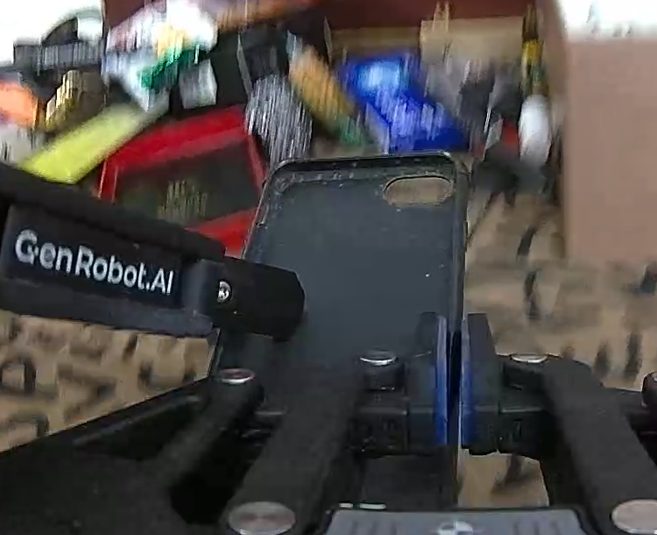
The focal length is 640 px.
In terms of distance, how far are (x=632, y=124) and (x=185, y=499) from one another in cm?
22.1

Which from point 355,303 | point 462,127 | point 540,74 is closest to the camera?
point 355,303

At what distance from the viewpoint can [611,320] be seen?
9.99 inches

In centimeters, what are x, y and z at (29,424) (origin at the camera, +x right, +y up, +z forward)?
(-13.1, -7.0, 25.8)

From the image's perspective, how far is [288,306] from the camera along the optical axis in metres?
0.166

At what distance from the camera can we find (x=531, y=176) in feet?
1.088

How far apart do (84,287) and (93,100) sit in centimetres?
35.5

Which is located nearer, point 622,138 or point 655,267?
point 622,138

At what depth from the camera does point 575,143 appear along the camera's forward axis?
24.0 cm

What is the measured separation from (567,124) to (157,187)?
0.850 ft

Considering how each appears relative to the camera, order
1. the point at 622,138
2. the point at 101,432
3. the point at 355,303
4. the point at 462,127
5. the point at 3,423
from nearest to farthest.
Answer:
1. the point at 101,432
2. the point at 355,303
3. the point at 622,138
4. the point at 3,423
5. the point at 462,127

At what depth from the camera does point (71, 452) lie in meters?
0.073

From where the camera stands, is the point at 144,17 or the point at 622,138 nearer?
the point at 622,138

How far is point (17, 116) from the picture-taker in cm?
41.6

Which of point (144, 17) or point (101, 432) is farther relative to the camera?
point (144, 17)

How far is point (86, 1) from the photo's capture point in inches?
22.89

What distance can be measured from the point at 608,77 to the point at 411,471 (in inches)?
6.36

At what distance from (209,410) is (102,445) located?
0.053ft

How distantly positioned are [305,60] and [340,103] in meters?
0.038

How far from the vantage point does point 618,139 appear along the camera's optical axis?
234 millimetres

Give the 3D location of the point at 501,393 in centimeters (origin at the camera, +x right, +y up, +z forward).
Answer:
(2.7, -2.0, 10.0)

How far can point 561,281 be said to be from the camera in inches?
10.96

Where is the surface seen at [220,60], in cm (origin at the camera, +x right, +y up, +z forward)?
(-7.7, 13.6, 42.6)
